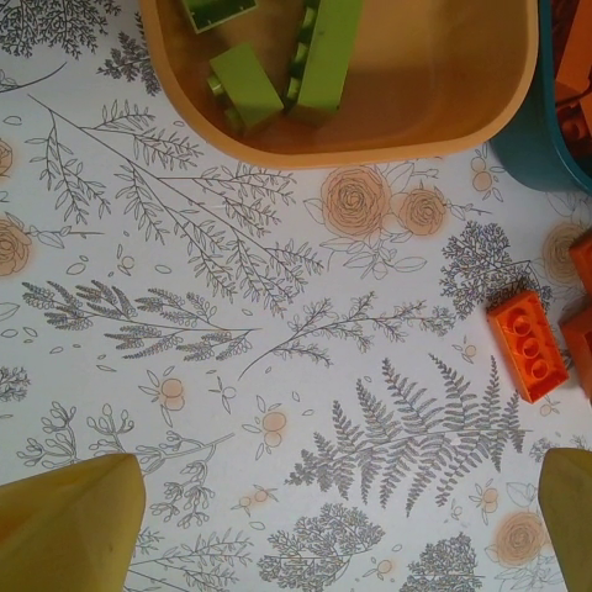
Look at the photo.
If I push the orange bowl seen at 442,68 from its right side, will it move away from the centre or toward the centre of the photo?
toward the centre
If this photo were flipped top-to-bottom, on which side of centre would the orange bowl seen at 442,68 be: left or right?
right
